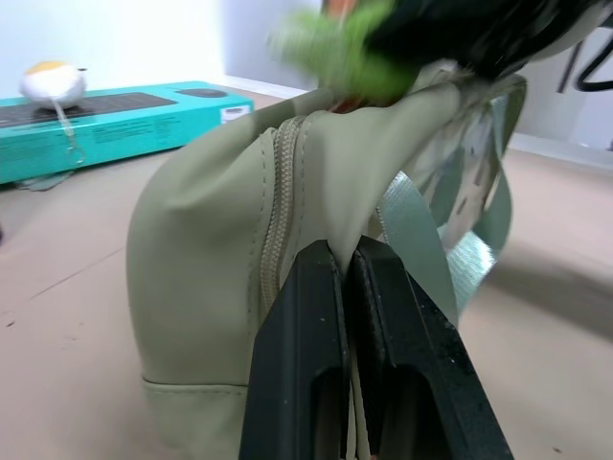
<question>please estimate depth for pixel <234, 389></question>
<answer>Around 12.5 centimeters.</answer>
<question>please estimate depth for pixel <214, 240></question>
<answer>Around 11.3 centimeters.</answer>
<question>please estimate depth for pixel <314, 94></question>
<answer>Around 12.7 centimeters.</answer>
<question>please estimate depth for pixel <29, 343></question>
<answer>Around 21.8 centimeters.</answer>
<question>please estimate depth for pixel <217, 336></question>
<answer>Around 12.0 centimeters.</answer>
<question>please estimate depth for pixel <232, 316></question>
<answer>Around 11.8 centimeters.</answer>
